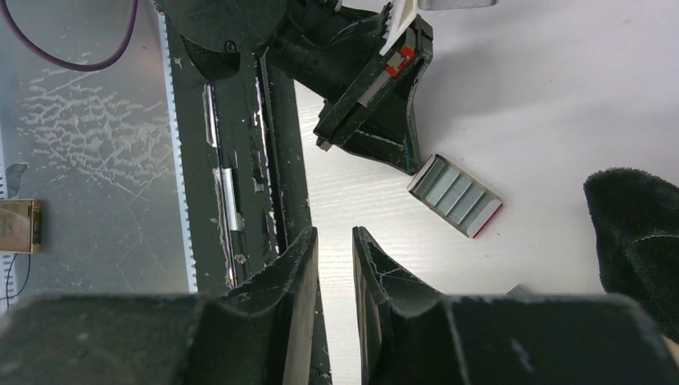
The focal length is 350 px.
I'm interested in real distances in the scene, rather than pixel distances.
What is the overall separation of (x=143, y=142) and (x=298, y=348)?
1.410 ft

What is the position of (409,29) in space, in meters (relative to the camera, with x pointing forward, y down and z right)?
(0.207, -0.099, 0.043)

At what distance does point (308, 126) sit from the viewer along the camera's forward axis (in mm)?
352

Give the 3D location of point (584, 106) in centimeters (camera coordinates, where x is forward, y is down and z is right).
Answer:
(26.8, -6.8, 19.3)

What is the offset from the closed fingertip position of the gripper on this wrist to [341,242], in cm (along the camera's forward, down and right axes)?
(19.4, 3.2, 0.5)

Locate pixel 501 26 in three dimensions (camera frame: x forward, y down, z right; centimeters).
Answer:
(28.8, -13.9, 13.7)

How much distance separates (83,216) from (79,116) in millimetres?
136

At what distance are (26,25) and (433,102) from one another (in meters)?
0.598

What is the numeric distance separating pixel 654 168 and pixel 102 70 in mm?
594

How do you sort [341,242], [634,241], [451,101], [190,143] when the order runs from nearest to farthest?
[634,241], [451,101], [341,242], [190,143]

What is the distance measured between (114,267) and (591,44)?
56.2cm

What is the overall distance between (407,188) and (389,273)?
0.229 meters

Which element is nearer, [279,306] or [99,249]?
[279,306]

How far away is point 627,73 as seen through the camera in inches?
10.18

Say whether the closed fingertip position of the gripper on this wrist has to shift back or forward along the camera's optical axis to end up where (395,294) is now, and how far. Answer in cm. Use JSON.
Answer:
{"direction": "back", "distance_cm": 7.4}

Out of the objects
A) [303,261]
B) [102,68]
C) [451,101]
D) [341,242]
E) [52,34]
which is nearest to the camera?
[303,261]

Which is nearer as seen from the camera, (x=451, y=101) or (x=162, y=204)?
(x=451, y=101)

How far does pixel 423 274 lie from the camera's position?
316 mm

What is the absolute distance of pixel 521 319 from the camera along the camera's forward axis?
32 millimetres

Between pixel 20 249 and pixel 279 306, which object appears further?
pixel 20 249

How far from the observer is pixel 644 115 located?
10.06 inches

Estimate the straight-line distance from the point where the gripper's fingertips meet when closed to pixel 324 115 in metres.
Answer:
0.118

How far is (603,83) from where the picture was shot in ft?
0.866

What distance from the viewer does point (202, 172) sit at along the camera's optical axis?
394 millimetres

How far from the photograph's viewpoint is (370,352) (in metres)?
0.077

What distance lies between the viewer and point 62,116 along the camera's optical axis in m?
0.478

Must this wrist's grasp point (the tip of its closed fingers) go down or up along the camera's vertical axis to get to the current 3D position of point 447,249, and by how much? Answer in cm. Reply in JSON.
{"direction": "down", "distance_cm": 3.3}
